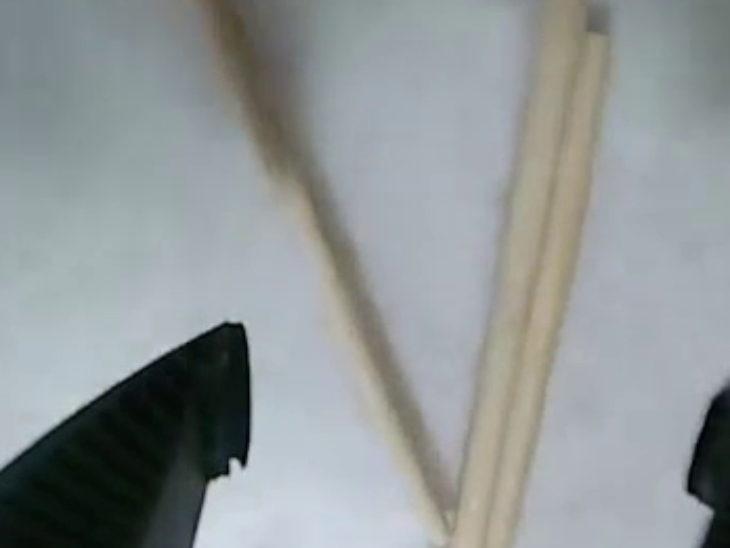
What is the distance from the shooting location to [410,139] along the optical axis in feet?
0.467

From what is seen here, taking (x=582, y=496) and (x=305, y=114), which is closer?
(x=305, y=114)

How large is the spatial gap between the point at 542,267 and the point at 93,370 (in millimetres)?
76

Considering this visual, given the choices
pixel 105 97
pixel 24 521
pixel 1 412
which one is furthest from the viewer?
pixel 1 412

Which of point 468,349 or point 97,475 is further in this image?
point 468,349

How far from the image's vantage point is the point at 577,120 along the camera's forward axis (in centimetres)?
14.3

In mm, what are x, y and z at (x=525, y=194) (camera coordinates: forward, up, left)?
(148, 12, -25)

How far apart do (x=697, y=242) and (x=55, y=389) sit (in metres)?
0.107

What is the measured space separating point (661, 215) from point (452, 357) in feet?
0.133

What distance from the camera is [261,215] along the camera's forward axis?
14.6 cm

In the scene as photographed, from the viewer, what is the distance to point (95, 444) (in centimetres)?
10.7

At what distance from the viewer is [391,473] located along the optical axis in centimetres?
16.9

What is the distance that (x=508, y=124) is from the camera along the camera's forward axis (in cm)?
14.3

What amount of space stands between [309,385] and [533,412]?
3.9cm

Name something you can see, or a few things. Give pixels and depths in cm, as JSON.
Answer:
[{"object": "loose chopsticks", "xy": [550, 244], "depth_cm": 15.2}]

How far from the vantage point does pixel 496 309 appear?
0.157 m

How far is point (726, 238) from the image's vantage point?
15.4cm

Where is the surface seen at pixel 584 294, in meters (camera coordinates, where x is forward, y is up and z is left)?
(0.157, -0.003, -0.036)
